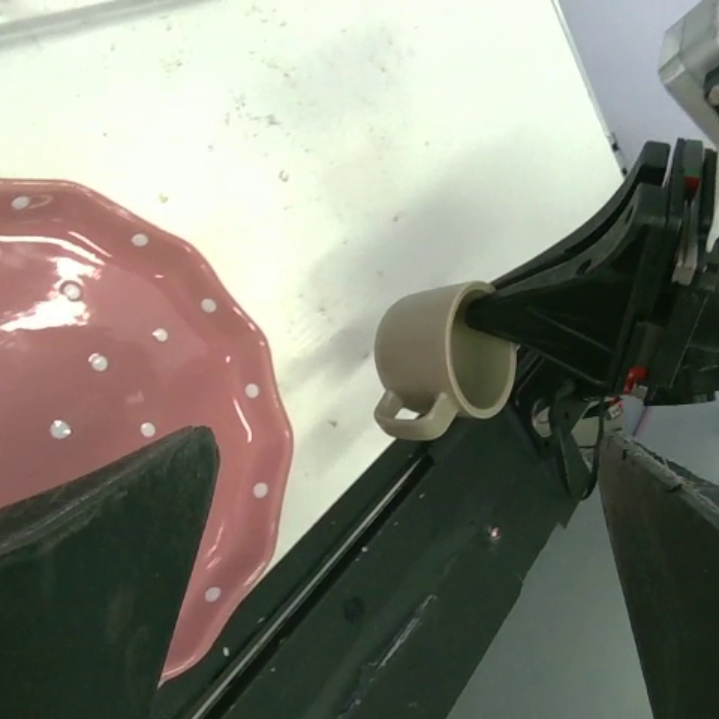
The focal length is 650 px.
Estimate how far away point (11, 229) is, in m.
0.243
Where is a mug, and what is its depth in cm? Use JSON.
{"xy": [447, 366], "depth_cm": 29.0}
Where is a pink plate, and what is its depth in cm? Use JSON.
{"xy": [27, 333], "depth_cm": 24.3}
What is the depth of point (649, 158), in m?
0.263
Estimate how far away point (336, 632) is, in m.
0.377
